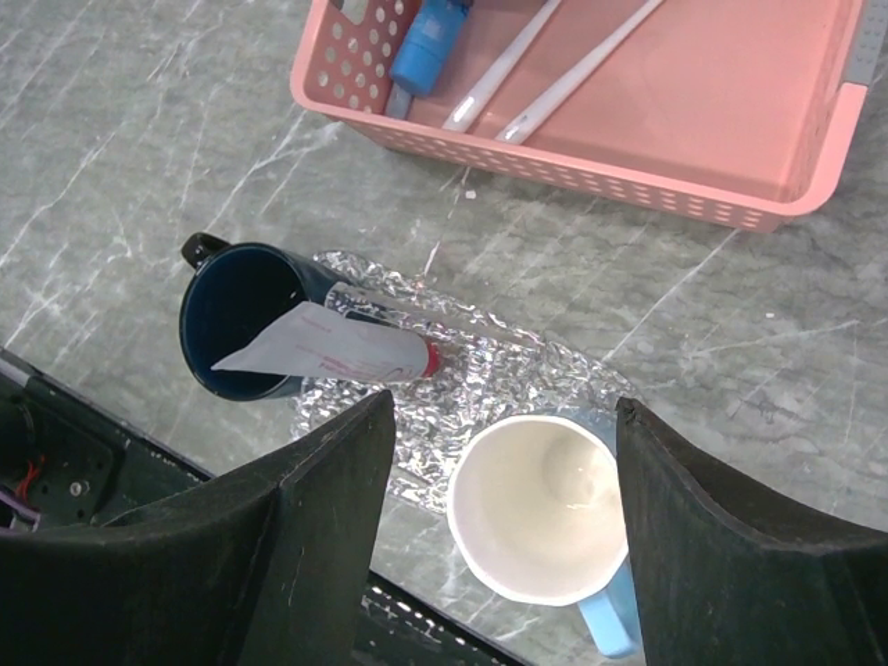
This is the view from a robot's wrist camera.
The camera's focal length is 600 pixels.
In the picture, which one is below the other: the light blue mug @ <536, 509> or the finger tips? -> The light blue mug @ <536, 509>.
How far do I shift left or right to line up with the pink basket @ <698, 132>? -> Right: 4.3 in.
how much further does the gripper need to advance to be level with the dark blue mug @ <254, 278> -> 7.2 in.
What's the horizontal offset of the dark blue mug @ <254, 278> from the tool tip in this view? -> Left: 6.4 in.
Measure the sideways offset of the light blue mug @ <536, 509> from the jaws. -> Right: 0.5 in.
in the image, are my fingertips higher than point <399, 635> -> Yes.
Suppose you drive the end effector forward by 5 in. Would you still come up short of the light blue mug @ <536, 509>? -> No.
